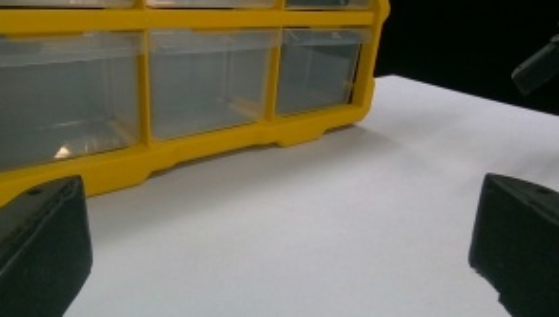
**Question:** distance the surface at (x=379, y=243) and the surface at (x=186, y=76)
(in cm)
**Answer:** 18.1

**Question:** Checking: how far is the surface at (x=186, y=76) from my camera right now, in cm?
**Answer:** 30.7

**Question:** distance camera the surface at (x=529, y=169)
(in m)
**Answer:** 0.397

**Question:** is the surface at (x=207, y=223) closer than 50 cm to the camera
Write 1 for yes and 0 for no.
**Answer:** 1

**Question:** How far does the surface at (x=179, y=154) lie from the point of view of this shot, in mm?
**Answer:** 313

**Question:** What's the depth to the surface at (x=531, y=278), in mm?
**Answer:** 83

